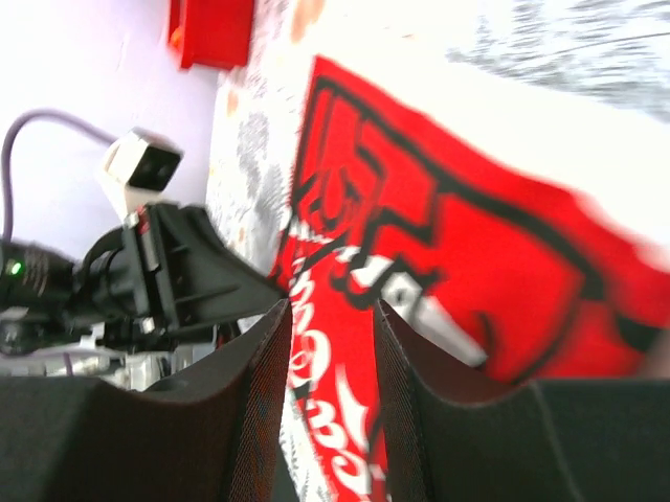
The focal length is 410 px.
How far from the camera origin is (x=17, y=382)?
3.4 cm

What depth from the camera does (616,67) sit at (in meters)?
0.112

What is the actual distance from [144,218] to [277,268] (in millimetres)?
105

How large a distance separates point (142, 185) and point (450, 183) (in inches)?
10.60

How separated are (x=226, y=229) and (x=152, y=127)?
0.957 ft

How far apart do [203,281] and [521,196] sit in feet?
0.788

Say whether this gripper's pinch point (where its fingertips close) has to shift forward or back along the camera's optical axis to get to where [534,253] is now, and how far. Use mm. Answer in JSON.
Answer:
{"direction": "back", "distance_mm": 29}

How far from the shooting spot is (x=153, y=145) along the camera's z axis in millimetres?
326

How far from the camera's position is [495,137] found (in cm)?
14.6

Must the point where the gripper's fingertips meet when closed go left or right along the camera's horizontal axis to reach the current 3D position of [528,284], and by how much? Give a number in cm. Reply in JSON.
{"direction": "right", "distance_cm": 5.8}

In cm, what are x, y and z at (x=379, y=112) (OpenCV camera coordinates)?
(2.2, -7.1, 20.4)

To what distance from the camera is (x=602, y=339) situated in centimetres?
10.1

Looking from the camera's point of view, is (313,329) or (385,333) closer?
(385,333)

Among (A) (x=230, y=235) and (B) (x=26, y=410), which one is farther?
(A) (x=230, y=235)

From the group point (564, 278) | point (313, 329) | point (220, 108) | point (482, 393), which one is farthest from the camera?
point (220, 108)

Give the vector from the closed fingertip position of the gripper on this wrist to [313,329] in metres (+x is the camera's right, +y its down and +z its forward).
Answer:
(-0.011, 0.023, 0.086)

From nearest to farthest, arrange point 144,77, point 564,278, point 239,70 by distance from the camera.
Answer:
point 564,278 → point 239,70 → point 144,77

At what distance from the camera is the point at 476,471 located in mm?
49

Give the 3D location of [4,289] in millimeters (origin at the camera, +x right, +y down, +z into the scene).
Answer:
(-224, 23, 275)

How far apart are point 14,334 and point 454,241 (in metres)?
0.376

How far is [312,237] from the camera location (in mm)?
257

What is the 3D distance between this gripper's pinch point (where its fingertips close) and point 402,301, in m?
0.037

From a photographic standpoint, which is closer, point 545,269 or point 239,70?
point 545,269

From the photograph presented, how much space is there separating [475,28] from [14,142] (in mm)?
765

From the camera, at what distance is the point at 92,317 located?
335 millimetres

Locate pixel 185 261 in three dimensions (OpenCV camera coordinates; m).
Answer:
(-0.112, 0.005, 0.307)

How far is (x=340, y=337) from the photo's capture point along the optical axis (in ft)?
0.686
